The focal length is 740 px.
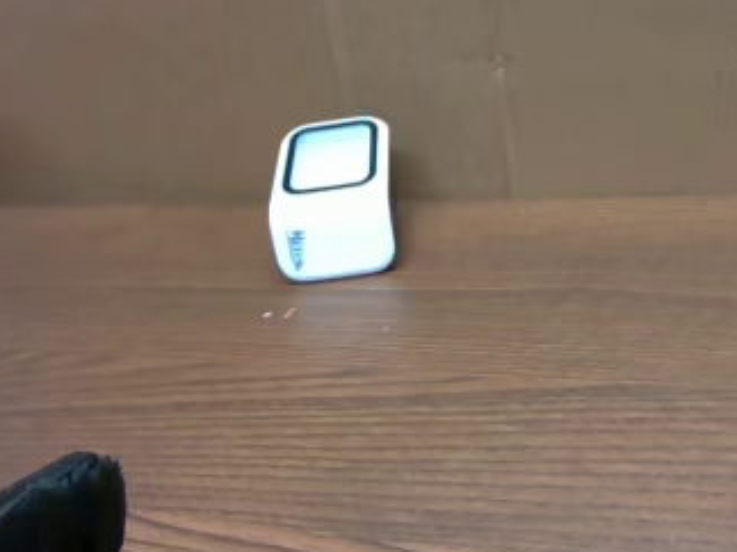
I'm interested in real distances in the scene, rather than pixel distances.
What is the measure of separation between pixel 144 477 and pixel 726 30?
0.482m

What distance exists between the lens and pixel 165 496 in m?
0.399

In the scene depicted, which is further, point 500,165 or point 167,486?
point 500,165

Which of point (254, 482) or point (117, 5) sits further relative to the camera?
point (117, 5)

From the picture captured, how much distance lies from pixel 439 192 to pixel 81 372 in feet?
1.055

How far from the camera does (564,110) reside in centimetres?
58.4

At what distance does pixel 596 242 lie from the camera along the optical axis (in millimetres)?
537

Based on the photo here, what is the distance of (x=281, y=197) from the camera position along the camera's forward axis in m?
0.562

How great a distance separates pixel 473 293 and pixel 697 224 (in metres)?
0.183

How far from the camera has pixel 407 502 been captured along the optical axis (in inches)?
14.01

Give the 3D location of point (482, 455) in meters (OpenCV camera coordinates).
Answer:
(0.058, 0.089, 0.371)

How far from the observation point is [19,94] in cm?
83.4

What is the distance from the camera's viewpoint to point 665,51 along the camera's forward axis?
0.529 metres

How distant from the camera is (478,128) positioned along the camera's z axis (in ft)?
2.045

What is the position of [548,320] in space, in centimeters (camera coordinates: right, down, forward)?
(11.5, 2.8, 46.2)

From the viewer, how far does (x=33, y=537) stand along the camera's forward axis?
0.280 ft

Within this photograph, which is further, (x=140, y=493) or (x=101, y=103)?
(x=101, y=103)

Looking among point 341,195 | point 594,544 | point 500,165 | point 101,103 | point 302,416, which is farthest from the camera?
point 101,103

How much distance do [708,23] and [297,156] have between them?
33.0 cm

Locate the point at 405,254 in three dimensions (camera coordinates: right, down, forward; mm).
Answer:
(30, -18, 585)

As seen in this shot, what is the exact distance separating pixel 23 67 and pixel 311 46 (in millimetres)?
344

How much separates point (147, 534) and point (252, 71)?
0.438 metres

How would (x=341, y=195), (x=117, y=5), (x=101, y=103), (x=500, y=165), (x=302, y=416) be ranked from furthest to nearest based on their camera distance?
(x=101, y=103), (x=117, y=5), (x=500, y=165), (x=341, y=195), (x=302, y=416)
